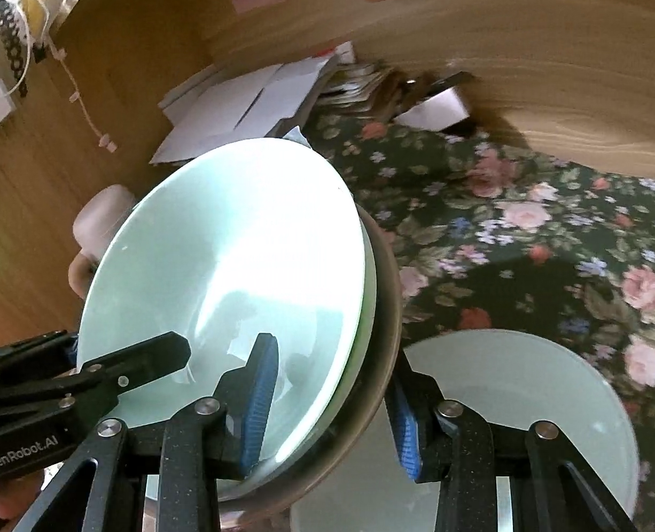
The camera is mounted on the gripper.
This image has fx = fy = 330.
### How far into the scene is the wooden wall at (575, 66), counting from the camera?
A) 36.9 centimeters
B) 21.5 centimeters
B

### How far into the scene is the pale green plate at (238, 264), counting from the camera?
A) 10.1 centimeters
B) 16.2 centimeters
B

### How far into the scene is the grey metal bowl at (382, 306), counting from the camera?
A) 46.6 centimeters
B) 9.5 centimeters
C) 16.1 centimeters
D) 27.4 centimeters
B

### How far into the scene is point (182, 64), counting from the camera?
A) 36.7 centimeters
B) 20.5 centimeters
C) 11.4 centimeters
A

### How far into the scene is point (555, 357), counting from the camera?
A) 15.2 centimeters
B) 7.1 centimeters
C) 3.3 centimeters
A

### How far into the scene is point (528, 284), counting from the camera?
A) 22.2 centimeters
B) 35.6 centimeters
A

